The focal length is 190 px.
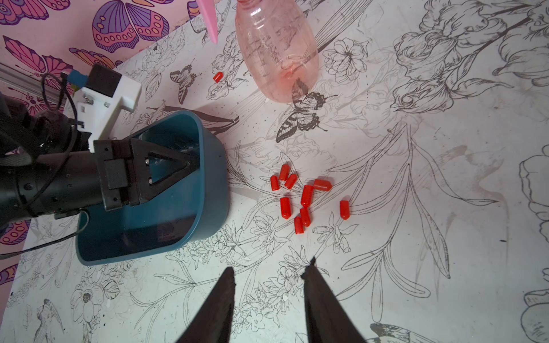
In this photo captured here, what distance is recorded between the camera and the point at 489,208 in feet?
0.526

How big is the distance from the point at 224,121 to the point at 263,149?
90 millimetres

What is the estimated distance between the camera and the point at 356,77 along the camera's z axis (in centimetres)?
23.7

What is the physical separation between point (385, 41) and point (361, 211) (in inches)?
7.60

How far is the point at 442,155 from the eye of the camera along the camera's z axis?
18.2 cm

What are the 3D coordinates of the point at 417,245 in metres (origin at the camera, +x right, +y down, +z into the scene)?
(0.134, 0.065, 0.174)

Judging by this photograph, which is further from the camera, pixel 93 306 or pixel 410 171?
pixel 93 306

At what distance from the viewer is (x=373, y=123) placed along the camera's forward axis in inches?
8.47

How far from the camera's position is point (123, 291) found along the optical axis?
12.20 inches

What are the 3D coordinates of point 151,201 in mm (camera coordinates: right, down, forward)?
(-200, 54, 328)

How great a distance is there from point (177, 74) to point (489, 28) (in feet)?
1.508

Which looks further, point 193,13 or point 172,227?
point 193,13

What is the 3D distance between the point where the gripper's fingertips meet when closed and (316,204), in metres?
0.135

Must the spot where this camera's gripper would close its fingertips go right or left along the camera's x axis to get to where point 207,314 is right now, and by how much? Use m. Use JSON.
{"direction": "left", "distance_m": 0.022}

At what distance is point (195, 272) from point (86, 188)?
0.514 ft

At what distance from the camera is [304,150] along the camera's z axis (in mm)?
241

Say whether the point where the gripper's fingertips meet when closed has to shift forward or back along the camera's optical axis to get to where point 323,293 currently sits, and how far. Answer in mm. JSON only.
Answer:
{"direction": "back", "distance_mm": 20}

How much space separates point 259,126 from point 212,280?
20.3 centimetres

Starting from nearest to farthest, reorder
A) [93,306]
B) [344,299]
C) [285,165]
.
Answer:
[344,299] < [285,165] < [93,306]

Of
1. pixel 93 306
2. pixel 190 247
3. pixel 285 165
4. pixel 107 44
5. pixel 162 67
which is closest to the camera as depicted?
pixel 285 165

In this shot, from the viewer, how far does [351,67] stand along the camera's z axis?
9.56 inches

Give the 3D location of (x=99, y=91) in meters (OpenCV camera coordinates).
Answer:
(-0.178, -0.075, 0.202)

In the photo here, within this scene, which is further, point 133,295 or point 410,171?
point 133,295

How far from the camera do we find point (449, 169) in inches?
6.99

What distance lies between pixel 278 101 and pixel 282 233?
16.1 centimetres

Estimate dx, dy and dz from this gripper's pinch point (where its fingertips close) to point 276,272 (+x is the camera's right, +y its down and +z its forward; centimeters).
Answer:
(0.8, 5.9, 12.3)

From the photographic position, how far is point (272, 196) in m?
0.243
